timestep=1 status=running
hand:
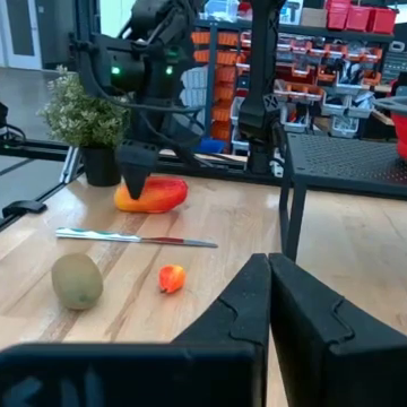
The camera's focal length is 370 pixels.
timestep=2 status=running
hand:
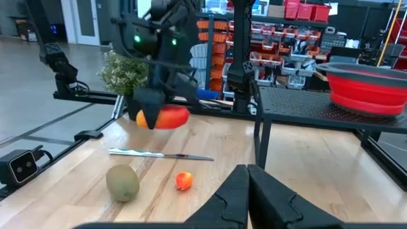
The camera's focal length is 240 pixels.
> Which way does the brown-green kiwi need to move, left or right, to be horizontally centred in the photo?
Right.
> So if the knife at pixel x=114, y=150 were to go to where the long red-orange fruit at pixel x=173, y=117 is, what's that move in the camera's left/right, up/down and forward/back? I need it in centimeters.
12.8 cm right, 7.4 cm up and 0.7 cm forward.
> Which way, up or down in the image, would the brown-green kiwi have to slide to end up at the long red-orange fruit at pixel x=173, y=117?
Up.
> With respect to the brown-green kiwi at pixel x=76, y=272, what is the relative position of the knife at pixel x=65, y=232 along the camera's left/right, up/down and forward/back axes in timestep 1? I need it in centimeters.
7.4 cm left, 3.1 cm up and 14.1 cm forward.
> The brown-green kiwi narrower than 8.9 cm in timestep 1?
Yes.
